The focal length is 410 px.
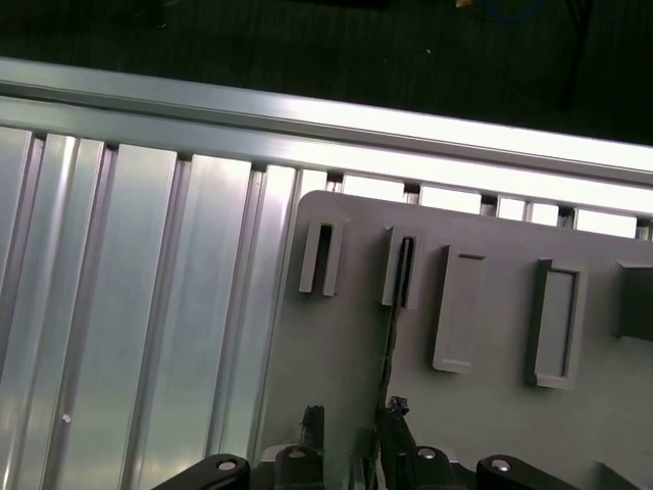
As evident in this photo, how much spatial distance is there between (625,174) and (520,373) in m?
0.12

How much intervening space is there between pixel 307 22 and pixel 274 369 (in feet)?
3.46

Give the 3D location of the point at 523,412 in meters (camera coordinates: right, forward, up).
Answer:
(0.096, 0.193, -0.078)

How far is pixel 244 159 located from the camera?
8.19 inches

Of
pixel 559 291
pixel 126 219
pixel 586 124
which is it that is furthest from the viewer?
pixel 586 124

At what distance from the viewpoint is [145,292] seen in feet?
0.68

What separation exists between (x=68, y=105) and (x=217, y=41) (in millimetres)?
955

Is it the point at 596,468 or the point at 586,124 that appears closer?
the point at 596,468

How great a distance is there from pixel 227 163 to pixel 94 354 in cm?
11.9

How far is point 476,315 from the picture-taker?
7.70 inches

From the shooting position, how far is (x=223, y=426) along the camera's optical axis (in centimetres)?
20.3

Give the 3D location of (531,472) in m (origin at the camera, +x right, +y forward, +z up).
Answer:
(0.053, 0.102, -0.057)

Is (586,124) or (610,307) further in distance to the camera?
(586,124)

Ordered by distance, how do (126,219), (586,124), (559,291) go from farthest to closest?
1. (586,124)
2. (126,219)
3. (559,291)

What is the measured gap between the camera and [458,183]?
20.5 cm

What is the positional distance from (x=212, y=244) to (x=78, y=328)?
0.08 m

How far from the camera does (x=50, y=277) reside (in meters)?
0.21

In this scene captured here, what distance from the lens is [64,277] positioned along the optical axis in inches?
8.17

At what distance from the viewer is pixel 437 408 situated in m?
0.19

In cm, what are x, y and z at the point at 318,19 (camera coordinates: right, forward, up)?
(-1.6, 103.2, 59.3)

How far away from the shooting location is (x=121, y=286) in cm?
20.6

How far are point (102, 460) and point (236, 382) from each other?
0.262ft
